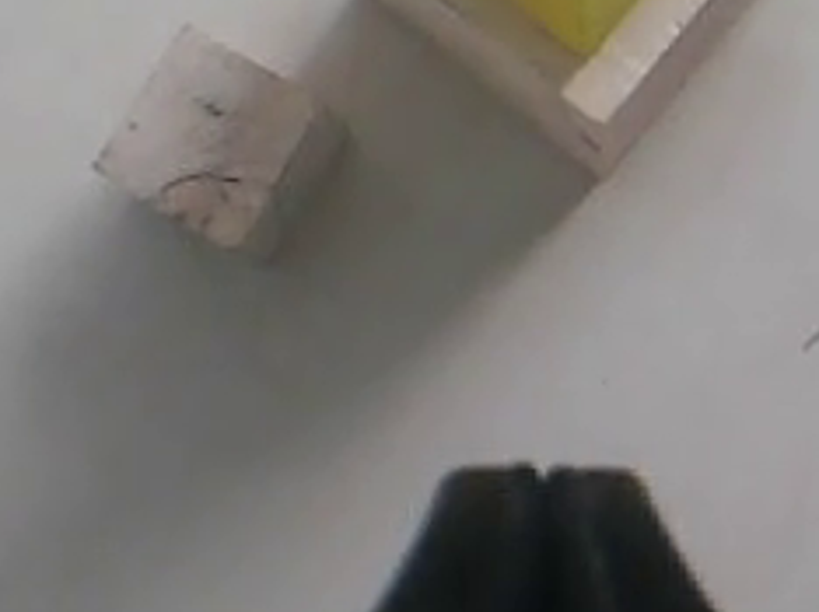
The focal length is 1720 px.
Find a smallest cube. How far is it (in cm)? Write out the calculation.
Location: (222, 145)
Endpoints: (140, 92), (305, 199)
Apparent span = sqrt((305 - 140)^2 + (199 - 92)^2) = 197 px
Physical span: about 4.5 cm
Depth = focal length * physical span / apparent span = 1720 * 4.5 / 197 = 39.3 cm
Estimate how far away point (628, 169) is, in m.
0.422
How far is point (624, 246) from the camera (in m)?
0.419
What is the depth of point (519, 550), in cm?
10.1
